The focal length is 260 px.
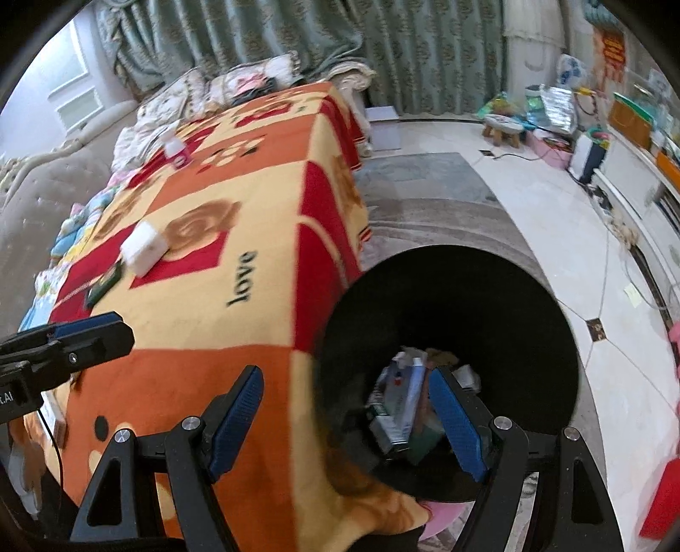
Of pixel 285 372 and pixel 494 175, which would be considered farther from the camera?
pixel 494 175

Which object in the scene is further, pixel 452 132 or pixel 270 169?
pixel 452 132

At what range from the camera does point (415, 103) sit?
152.9 cm

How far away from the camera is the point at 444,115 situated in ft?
5.120

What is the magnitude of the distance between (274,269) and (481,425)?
0.626ft

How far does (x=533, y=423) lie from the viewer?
15.8 centimetres

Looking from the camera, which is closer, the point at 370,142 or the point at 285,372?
the point at 285,372

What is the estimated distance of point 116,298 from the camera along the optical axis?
0.251m

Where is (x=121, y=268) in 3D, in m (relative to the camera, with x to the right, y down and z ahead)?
(-0.329, -0.051, 0.287)

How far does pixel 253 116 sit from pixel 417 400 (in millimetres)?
755

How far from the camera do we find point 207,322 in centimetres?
19.9

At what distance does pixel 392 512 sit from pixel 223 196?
425 millimetres

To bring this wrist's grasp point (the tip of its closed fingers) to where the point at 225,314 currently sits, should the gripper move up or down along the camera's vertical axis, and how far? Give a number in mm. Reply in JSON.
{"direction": "up", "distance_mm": 26}

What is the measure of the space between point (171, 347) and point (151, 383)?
38mm

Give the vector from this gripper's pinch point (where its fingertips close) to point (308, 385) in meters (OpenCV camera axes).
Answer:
(-0.024, 0.020, 0.042)

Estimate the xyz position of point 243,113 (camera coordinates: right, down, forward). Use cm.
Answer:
(-31.3, -60.0, 63.2)

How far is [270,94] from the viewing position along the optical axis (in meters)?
0.778

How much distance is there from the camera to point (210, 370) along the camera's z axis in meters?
0.174

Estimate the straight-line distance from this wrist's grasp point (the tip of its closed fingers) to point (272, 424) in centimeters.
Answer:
6.3

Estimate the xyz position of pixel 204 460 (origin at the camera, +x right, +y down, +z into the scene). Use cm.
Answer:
(-4.3, 5.0, 6.3)

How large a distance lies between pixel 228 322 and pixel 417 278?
169 mm

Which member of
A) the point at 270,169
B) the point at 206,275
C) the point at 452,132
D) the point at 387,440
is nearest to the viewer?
the point at 206,275

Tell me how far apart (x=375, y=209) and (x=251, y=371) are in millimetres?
972

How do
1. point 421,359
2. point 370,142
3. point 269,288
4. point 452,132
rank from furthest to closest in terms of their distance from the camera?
point 452,132
point 370,142
point 421,359
point 269,288

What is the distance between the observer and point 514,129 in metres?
1.075

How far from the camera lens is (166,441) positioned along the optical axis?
0.063 metres

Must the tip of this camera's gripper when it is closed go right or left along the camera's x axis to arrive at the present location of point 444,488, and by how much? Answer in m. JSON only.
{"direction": "right", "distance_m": 0.067}
